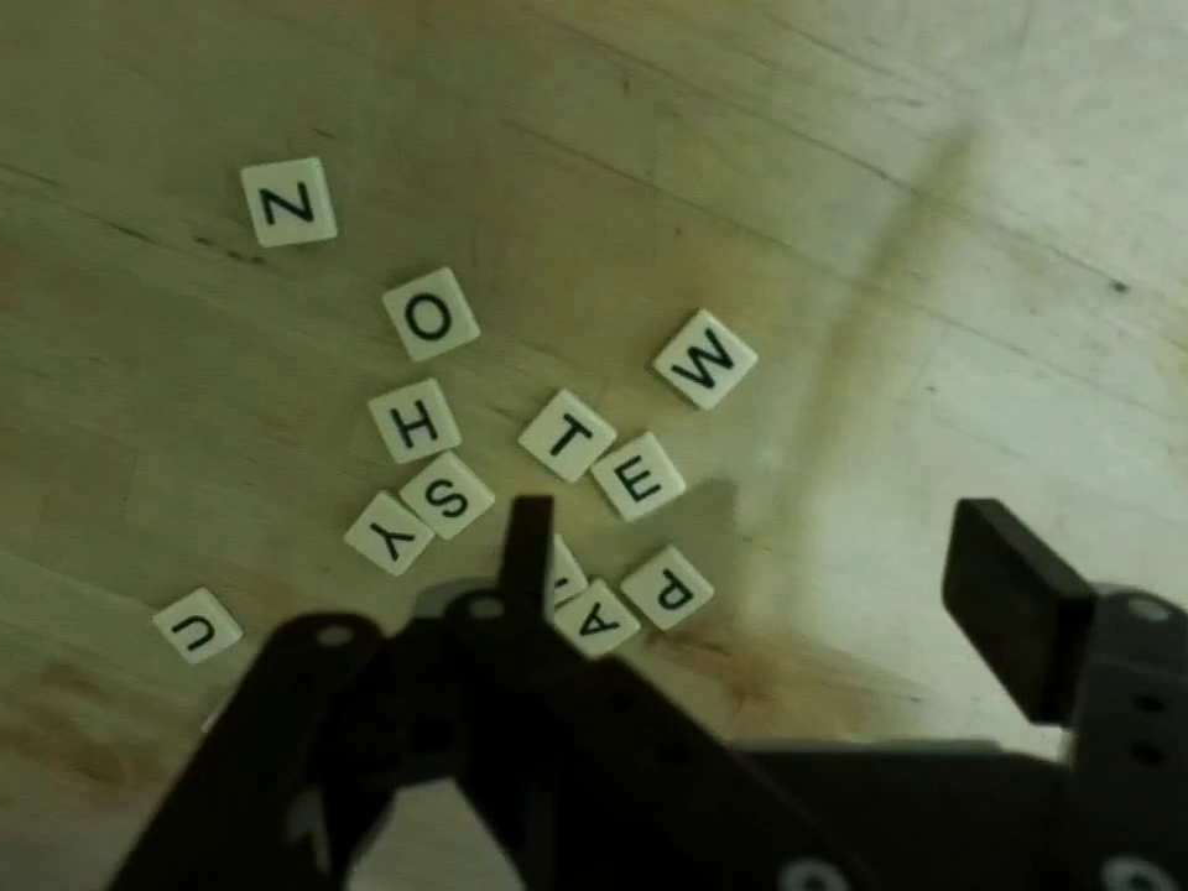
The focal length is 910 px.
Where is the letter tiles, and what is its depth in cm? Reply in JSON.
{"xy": [567, 434], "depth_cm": 23.3}
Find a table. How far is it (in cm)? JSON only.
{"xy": [92, 371], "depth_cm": 23.7}
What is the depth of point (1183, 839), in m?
0.072
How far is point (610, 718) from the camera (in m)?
0.091
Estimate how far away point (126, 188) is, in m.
0.219
